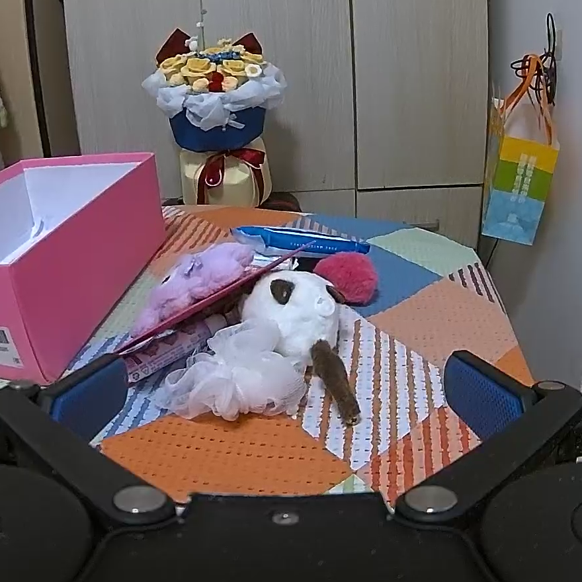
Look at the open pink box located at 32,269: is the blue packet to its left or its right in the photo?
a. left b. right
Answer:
b
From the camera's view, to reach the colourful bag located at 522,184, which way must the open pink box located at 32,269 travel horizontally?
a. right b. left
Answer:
a
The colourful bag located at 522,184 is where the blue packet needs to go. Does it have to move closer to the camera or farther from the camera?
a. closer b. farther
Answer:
b
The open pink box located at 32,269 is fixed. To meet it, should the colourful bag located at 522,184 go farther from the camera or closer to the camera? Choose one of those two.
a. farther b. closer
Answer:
b
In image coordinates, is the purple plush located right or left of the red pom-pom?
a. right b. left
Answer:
b
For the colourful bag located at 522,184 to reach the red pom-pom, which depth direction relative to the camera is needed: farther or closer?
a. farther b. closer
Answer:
b
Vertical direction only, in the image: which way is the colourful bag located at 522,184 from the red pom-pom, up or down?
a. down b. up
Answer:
b
